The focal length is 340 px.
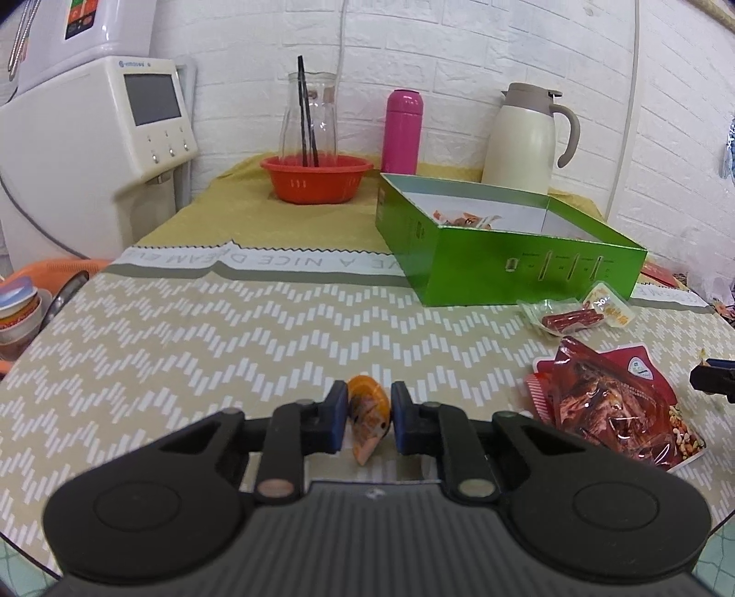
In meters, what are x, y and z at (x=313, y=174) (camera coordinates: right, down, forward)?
(-0.094, -0.188, 0.465)

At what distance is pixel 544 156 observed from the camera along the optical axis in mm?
521

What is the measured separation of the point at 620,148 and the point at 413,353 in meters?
0.797

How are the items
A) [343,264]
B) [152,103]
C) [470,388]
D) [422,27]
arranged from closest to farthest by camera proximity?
[470,388] → [343,264] → [152,103] → [422,27]

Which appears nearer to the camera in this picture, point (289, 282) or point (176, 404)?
point (176, 404)

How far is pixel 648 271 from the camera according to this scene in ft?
1.500

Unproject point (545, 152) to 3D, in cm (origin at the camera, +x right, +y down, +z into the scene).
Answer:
(30.0, -27.3, 51.8)

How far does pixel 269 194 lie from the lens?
1.761 feet

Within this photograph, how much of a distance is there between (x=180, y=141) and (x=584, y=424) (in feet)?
2.252

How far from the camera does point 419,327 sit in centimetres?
25.5

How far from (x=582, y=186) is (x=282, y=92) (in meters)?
0.687

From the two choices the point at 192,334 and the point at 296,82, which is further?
the point at 296,82

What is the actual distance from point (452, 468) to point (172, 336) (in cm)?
21.8

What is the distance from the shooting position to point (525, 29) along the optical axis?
48.1cm

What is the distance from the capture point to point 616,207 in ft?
2.248

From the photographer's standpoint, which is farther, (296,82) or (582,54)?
(582,54)

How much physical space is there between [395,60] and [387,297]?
0.515 meters

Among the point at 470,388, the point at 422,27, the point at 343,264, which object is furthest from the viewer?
the point at 422,27

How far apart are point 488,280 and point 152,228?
23.92 inches

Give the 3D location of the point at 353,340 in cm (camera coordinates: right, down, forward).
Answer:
(-1.7, 2.4, 23.4)

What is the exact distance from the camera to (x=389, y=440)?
164 millimetres

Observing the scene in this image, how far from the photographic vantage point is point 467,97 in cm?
57.0

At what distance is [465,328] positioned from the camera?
260 millimetres
